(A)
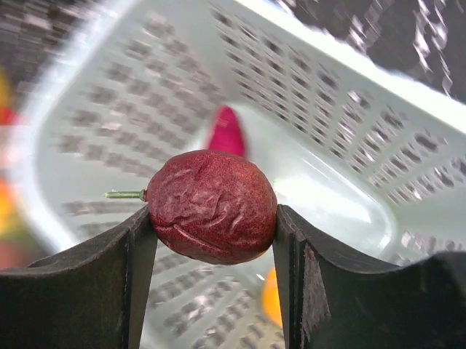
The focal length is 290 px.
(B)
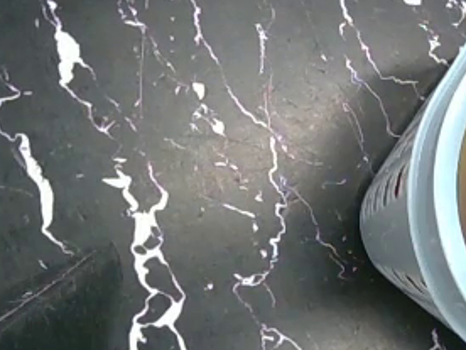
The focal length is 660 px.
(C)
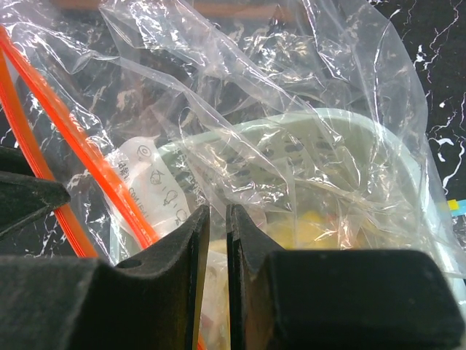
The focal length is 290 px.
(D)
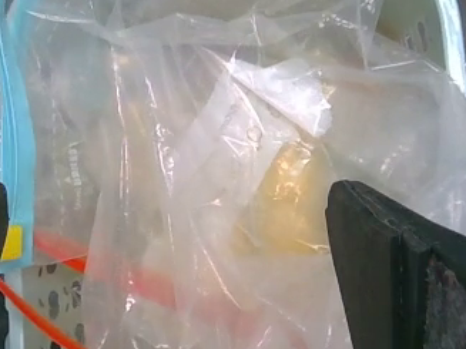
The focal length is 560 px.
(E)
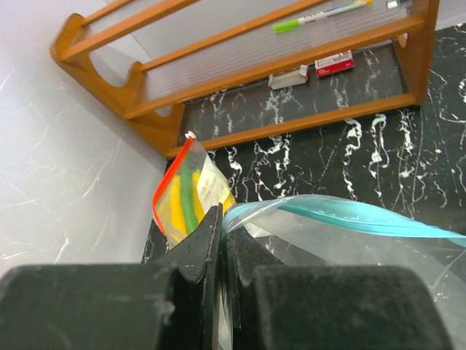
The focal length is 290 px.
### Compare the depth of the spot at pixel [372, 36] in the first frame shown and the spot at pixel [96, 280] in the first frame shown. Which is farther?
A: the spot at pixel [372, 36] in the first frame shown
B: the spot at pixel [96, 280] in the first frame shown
A

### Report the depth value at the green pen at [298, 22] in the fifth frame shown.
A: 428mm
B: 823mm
A

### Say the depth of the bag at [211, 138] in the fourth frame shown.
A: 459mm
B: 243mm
B

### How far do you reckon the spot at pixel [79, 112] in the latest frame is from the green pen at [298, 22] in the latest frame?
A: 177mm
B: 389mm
B

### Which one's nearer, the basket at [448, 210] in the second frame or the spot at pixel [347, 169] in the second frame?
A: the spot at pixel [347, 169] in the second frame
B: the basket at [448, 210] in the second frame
B

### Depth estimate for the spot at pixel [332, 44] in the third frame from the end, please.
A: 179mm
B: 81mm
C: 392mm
C

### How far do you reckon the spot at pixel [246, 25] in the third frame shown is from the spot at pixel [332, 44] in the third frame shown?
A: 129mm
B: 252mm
A

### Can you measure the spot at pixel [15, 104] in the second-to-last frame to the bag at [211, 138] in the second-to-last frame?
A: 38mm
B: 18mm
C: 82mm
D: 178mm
C

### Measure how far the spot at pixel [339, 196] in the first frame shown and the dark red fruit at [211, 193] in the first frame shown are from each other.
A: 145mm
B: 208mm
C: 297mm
B

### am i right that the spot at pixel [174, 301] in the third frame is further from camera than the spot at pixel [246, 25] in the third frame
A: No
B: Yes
A

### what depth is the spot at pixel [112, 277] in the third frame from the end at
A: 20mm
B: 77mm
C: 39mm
C

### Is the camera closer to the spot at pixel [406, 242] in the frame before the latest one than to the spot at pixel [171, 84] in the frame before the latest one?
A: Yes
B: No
A

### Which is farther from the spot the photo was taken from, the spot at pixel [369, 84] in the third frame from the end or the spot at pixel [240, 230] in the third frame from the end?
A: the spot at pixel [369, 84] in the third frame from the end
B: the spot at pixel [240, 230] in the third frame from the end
A

